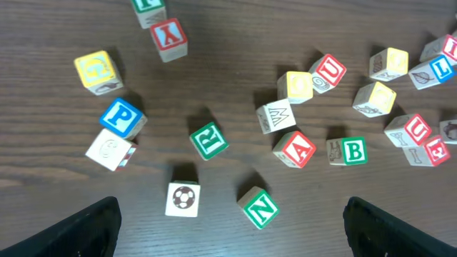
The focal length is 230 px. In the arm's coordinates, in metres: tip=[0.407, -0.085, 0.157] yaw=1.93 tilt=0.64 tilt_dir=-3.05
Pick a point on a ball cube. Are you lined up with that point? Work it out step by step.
Ball cube: at (184, 198)
Spot straight below the gripper: (200, 181)
Offset right in the picture: about -0.017 m
Offset up in the picture: about -0.014 m
Picture right, in the arm's axes = (cos(yaw), sin(yaw)) = (cos(1.93), sin(1.93)) = (-0.352, 0.936)
Picture up, in the arm's axes = (-sin(yaw), cos(yaw)) = (-0.936, -0.352)
Move = offset right * picture right + offset up * picture up = -0.017 * (-0.352, 0.936) + (-0.014) * (-0.936, -0.352) = (0.019, -0.011) m
New position = tip + move = (0.407, -0.085) + (0.019, -0.011) = (0.426, -0.096) m
Length of the move = sqrt(0.019^2 + (-0.011)^2) = 0.022 m
Lined up (within 0.02 m)? 0.022 >= 0.02, so no
